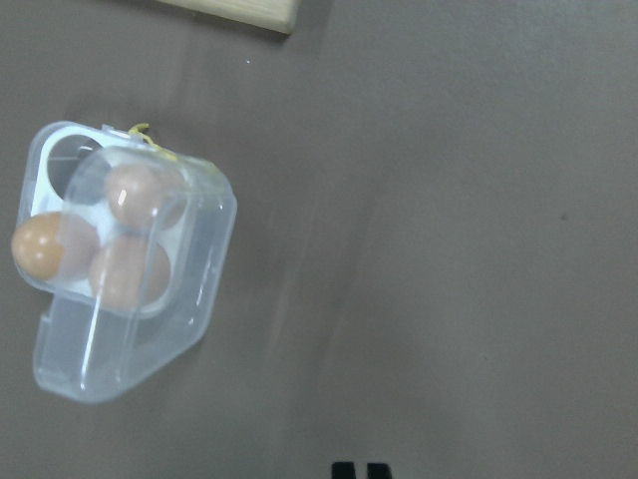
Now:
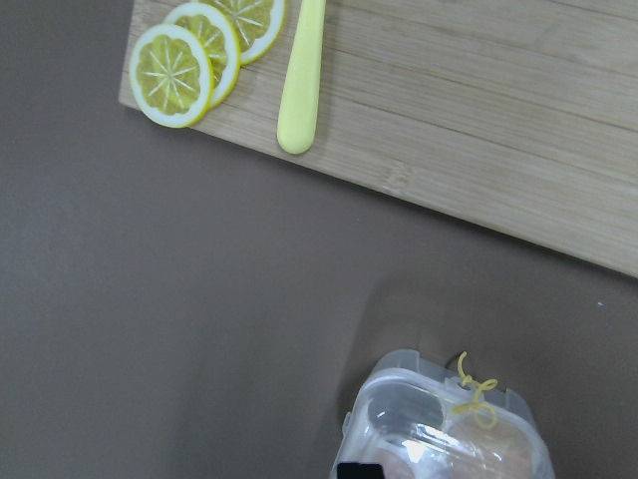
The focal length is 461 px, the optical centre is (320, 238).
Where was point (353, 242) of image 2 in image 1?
[46, 35]
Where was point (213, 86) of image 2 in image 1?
out of view
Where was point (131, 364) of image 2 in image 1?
out of view
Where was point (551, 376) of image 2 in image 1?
[221, 137]
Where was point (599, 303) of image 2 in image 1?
[247, 61]
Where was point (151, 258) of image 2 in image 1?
out of view
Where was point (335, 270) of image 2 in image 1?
[32, 65]
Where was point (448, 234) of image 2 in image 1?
[124, 15]
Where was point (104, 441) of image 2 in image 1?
out of view
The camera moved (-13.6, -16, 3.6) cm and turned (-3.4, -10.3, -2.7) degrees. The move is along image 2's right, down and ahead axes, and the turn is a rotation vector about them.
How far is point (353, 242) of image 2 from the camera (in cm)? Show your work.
In image 1: (46, 35)
Lens distortion: small
With the camera's turn undone = (46, 35) rotated by (3.4, 10.3, 2.7) degrees = (152, 10)
Parallax in y = 10 - 242 = -232 px
Pixels from centre = 10 - 238 = -228 px
Depth = (focal length * move down - pixels from centre * move ahead) / parallax = (461 * (-16) - (-228) * 3.6) / (-232) = (-7376 - (-820.8)) / (-232) = -6555.2 / (-232) = 28.3 cm
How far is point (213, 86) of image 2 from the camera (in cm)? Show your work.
In image 1: out of view, so can't triangulate
Estimated depth ~ 26.3 cm
